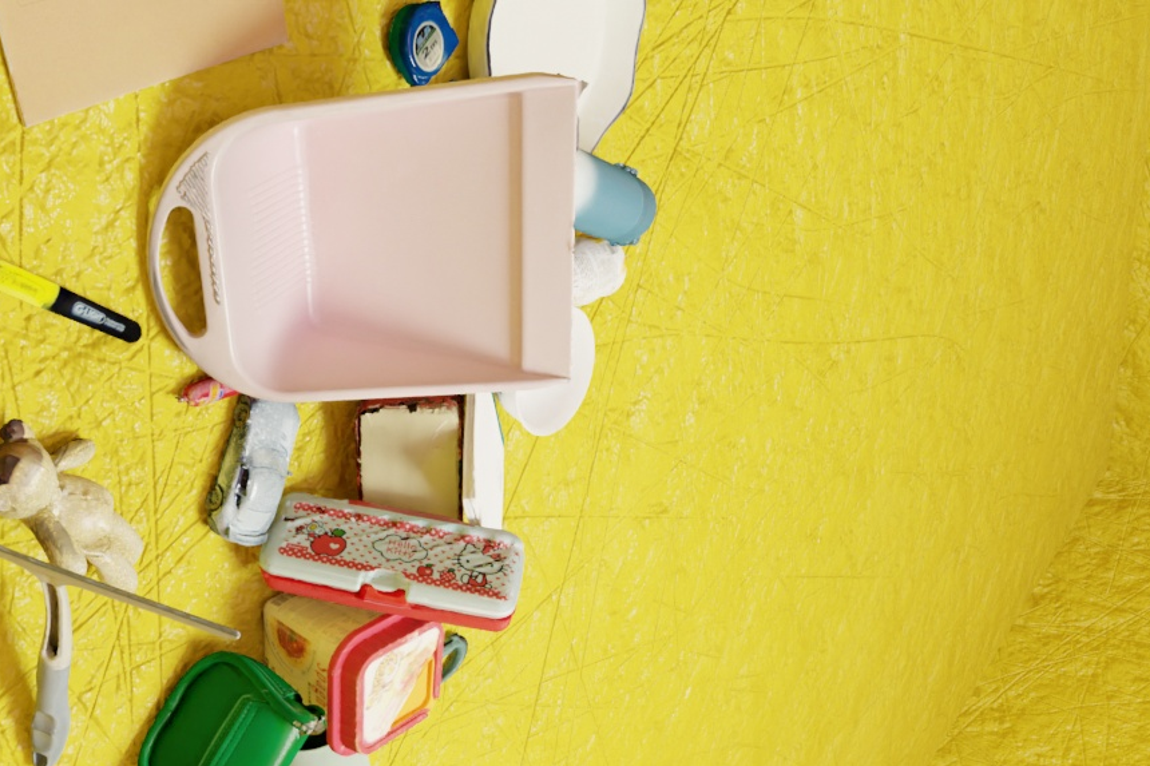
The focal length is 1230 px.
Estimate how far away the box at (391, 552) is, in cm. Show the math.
Edges: (264, 542), (520, 592)
Real span ≈ 20.2 cm
Apparent span = sqrt((520 - 264)^2 + (592 - 542)^2) = 261 px
Depth = focal length * real span / apparent span = 1230 * 20.2 / 261 = 95.2 cm
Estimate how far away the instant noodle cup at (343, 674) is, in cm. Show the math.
Edges: (265, 658), (442, 658)
Real span ≈ 14.4 cm
Apparent span = 442 - 265 = 177 px
Depth = focal length * real span / apparent span = 1230 * 14.4 / 177 = 100.1 cm
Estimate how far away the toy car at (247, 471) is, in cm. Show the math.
Edges: (274, 402), (230, 542)
Real span ≈ 11.1 cm
Apparent span = sqrt((274 - 230)^2 + (542 - 402)^2) = 147 px
Depth = focal length * real span / apparent span = 1230 * 11.1 / 147 = 92.9 cm
